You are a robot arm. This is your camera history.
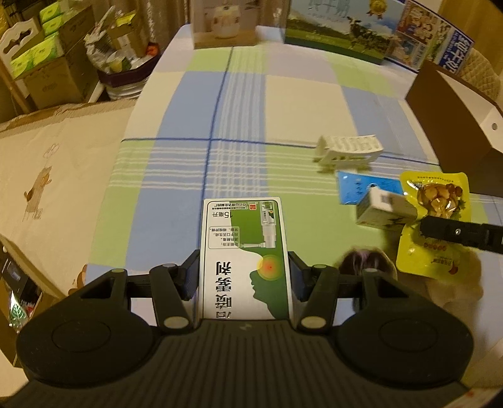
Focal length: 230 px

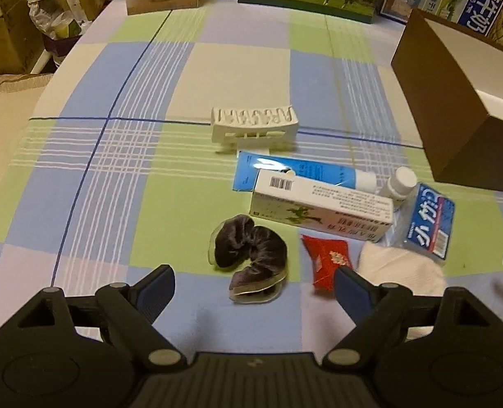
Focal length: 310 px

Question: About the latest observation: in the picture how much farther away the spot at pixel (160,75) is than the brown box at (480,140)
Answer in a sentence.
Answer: That's about 0.118 m.

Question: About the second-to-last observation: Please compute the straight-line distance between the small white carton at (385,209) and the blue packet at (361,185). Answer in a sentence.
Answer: They're about 0.060 m apart.

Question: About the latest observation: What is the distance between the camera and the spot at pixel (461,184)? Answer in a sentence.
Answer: The depth is 0.323 m.

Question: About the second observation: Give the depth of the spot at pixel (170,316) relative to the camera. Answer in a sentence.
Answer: I'd say 0.228 m.

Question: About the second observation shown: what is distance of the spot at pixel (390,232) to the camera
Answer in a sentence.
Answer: It's 0.286 m away.

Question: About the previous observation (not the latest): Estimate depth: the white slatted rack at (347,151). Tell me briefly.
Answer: Roughly 0.250 m from the viewpoint.

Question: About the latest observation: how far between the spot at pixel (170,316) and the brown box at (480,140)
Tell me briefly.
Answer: ~0.347 m

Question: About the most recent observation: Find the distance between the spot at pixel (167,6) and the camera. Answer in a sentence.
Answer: I'd say 0.456 m.

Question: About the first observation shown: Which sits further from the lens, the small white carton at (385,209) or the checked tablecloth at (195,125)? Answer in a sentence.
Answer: The checked tablecloth is the more distant one.

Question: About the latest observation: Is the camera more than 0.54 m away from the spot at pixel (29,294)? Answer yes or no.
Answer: No

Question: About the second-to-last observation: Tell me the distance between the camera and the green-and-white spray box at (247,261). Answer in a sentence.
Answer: That's 0.137 m.

